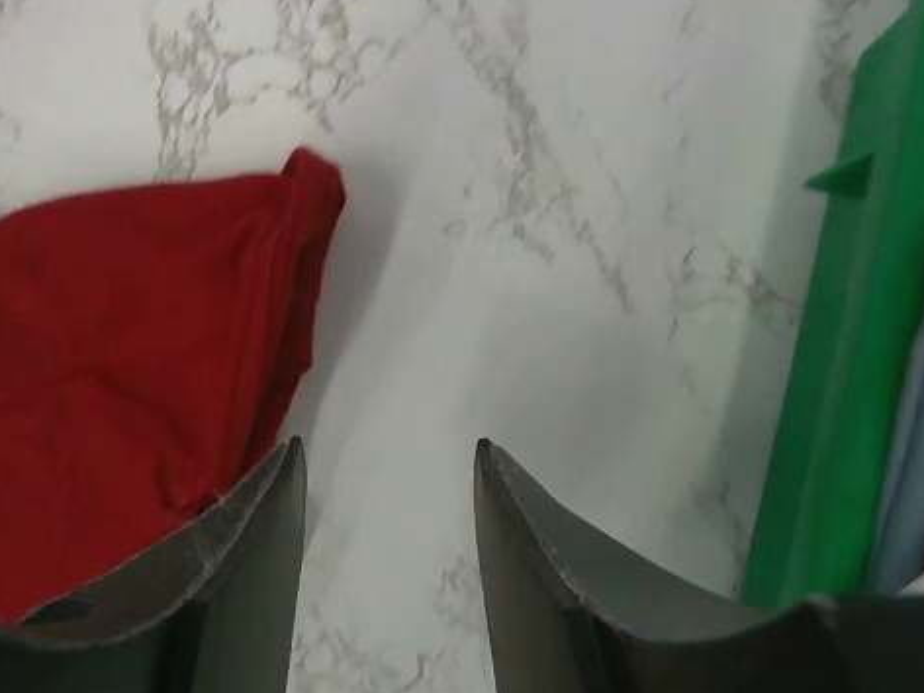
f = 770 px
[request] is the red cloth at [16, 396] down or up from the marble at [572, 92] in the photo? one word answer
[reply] Down.
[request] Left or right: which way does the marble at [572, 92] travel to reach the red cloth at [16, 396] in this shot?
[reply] Left.
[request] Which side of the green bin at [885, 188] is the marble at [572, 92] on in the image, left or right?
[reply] Left.
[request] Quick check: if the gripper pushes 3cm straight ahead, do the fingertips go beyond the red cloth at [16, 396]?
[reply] No.
